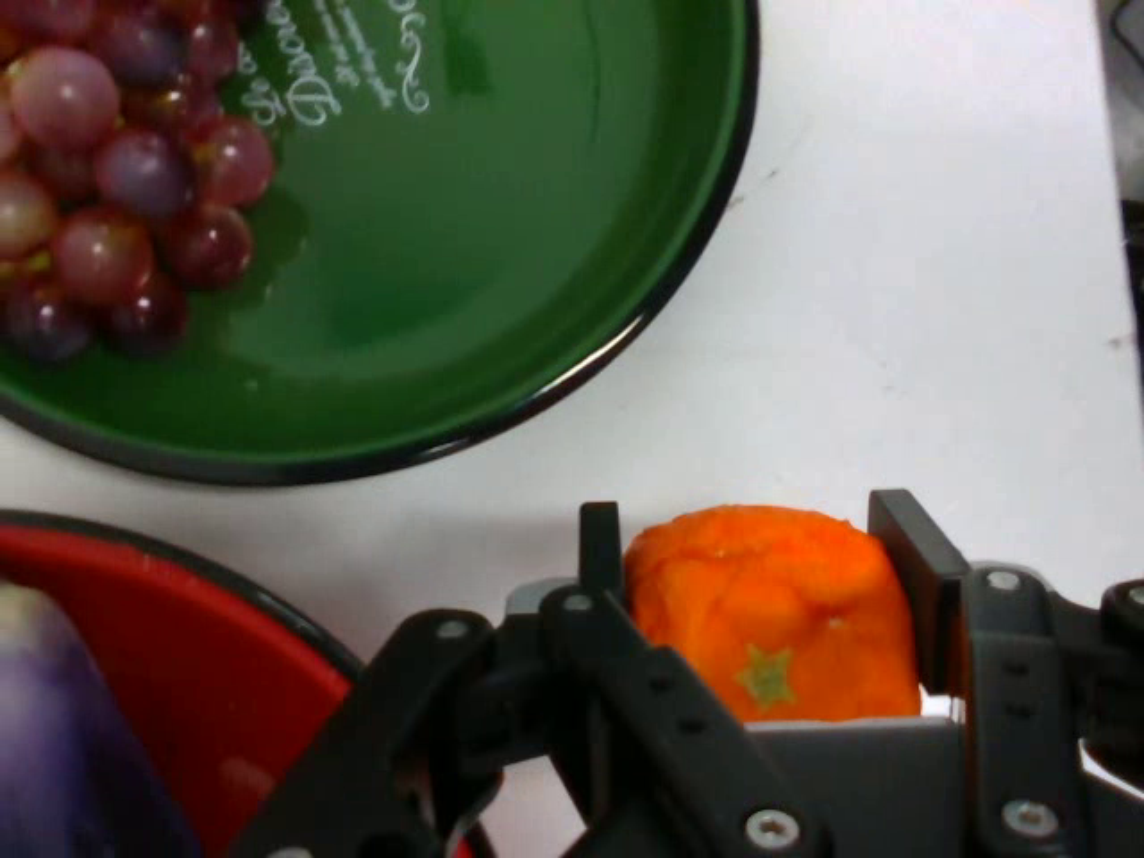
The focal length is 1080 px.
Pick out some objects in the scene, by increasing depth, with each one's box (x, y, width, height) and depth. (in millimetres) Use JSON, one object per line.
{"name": "purple eggplant", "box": [0, 581, 202, 277], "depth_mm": 200}
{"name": "red grape bunch", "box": [0, 0, 275, 363], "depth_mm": 227}
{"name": "red bowl", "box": [0, 511, 361, 347], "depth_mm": 228}
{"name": "green plate", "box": [0, 0, 758, 484], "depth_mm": 270}

